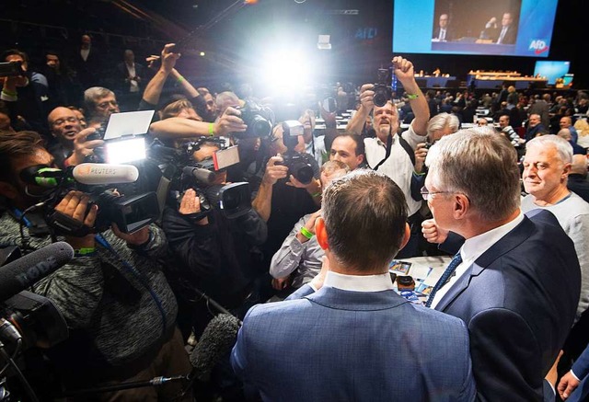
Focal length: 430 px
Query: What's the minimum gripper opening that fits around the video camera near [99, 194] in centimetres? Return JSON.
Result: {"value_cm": 16.5}
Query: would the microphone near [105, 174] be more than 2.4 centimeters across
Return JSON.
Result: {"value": true}
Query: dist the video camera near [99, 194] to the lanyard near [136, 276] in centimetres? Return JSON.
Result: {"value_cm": 33.0}
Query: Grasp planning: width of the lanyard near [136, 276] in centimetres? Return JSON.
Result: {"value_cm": 1.9}
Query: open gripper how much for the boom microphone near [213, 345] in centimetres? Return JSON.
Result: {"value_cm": 9.4}
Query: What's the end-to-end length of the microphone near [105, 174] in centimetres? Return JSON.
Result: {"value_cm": 15.3}
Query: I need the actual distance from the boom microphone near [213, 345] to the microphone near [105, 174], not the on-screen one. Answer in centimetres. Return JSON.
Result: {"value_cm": 60.0}
